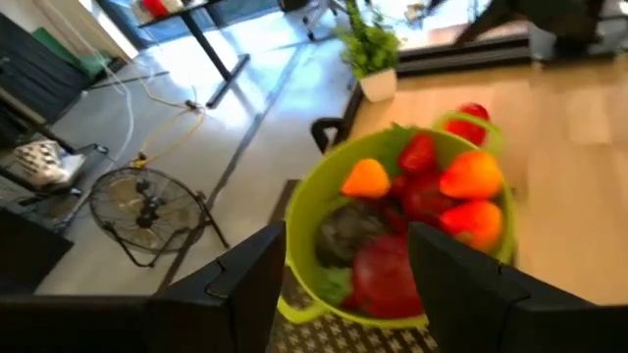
Reading the picture upward from its lower edge, which comes last, the small red strawberry-like fruit at x=472, y=221 or the red strawberry at x=417, y=157?
[A] the red strawberry [B] the small red strawberry-like fruit
Answer:
A
Could the gripper sweep through the whole left half of the photo and hit the red strawberry at x=417, y=157?
[A] no [B] yes
Answer:
A
With the camera held level facing south, which way from centre lies the small red strawberry-like fruit at x=472, y=221, east or west?
[A] east [B] west
Answer:
B
